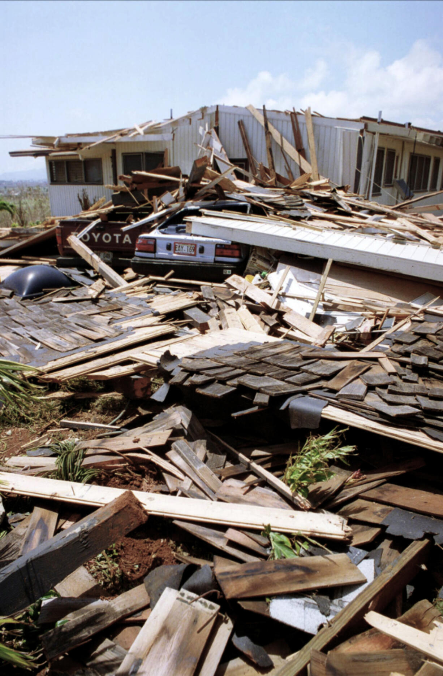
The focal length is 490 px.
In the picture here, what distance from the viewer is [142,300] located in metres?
8.48

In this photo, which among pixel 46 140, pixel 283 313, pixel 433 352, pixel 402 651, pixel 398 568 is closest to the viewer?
pixel 402 651

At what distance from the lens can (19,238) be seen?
15352 millimetres

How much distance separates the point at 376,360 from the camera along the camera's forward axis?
4867 mm

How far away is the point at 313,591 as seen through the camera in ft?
9.98

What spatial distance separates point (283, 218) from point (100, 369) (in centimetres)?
531

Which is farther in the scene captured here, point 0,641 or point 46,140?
point 46,140

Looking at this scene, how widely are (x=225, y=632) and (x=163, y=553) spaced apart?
874 millimetres

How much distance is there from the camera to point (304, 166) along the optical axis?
15.0 metres

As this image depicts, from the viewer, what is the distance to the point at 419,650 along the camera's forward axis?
2.58 meters

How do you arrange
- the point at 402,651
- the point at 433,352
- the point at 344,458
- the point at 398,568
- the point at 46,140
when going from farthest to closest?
the point at 46,140 > the point at 433,352 > the point at 344,458 > the point at 398,568 > the point at 402,651

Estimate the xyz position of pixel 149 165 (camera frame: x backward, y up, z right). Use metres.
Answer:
(-18.59, 6.63, -2.77)

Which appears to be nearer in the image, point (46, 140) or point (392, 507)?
point (392, 507)

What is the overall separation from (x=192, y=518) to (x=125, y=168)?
1768cm

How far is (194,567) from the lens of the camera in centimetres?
338

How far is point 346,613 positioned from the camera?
9.27 feet

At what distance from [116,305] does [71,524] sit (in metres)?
5.21

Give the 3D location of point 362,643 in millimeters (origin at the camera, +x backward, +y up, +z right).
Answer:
(-2703, -1704, 787)

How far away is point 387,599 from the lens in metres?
3.07

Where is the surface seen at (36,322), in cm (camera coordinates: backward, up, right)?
(-774, 24, -295)

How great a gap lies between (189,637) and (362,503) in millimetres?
1668

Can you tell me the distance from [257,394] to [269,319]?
9.52 ft

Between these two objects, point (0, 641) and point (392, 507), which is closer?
point (0, 641)
